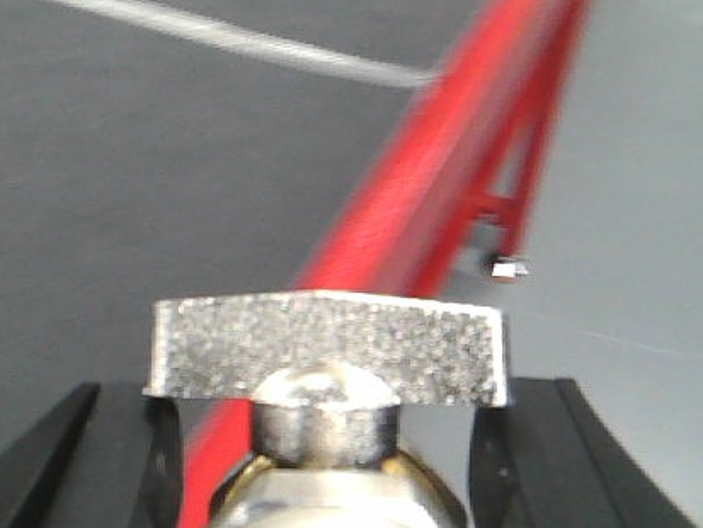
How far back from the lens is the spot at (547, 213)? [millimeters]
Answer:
2369 millimeters, roughly.
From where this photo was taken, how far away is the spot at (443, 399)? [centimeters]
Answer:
The spot at (443, 399) sits about 11.1 centimeters away.
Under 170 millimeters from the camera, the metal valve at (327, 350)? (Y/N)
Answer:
Y
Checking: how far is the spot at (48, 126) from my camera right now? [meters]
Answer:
Around 0.590 meters.
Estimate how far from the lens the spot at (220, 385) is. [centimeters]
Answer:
Approximately 11.4 centimeters.
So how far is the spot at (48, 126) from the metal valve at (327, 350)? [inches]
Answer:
My estimate is 21.0 inches.
